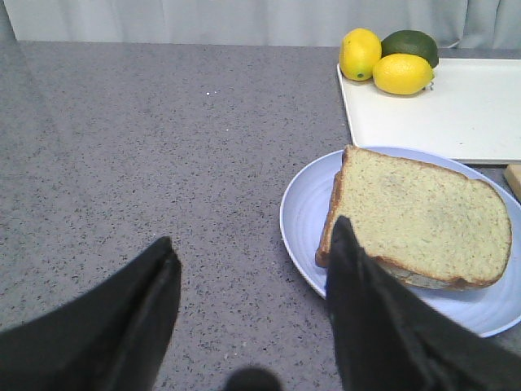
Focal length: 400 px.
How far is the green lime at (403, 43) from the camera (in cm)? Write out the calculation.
Physical size ≈ 7.8 cm
Opposite edges: (383, 39), (437, 52)
Size in the image = √((437 − 383)² + (52 − 39)²) = 56 px
Distance from the camera = focal length × physical size / size in the image = 400 × 7.8 / 56 = 55.7 cm
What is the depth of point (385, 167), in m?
0.373
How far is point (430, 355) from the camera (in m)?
0.069
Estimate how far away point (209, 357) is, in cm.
29.4
